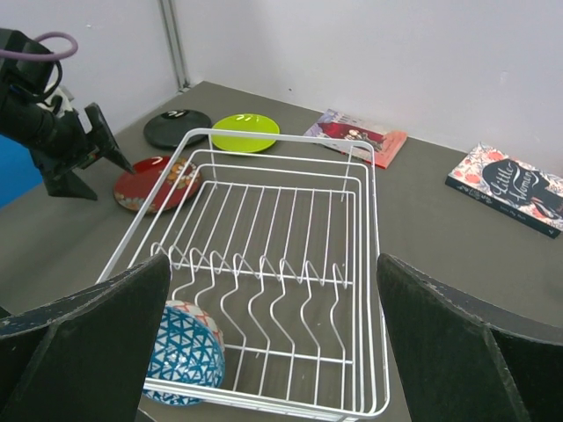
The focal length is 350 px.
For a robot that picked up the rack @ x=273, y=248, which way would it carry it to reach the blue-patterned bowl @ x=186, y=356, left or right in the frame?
Left

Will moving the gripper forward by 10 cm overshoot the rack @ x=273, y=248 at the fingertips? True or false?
False

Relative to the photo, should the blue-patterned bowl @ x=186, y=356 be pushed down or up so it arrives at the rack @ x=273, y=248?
Up

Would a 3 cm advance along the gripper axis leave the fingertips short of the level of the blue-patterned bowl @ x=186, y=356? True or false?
True

